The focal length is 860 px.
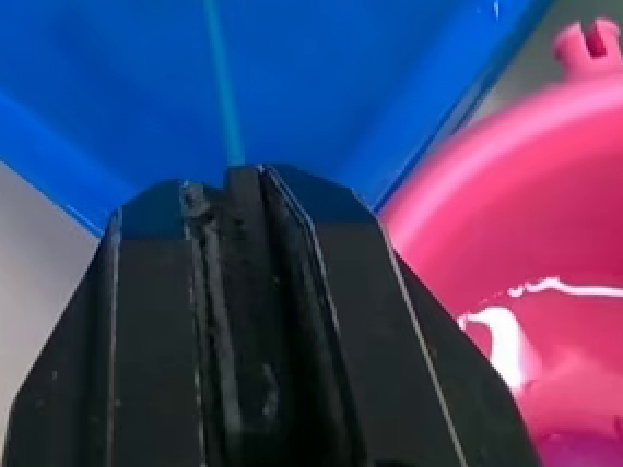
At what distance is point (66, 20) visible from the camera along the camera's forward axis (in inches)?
8.50

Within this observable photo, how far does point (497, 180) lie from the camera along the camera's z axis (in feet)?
0.431

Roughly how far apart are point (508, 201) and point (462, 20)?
36mm

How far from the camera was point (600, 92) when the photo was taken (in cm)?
13.1

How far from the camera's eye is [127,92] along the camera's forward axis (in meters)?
0.210

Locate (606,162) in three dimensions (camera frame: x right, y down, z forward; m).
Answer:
(0.046, -0.011, 0.140)

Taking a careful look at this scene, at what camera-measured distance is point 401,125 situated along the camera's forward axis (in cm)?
15.0

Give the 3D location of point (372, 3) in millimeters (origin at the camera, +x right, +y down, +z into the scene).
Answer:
(15, -57, 212)

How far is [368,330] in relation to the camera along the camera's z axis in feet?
0.212

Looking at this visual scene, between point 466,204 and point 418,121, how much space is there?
26 mm

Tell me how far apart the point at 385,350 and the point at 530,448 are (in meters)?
0.012

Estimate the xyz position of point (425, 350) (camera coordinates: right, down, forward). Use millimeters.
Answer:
(8, 8, 66)

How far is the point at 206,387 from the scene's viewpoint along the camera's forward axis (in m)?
0.062

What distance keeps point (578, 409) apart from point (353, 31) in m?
0.098

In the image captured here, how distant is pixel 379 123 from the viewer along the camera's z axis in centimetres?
15.0

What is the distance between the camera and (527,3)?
0.156m
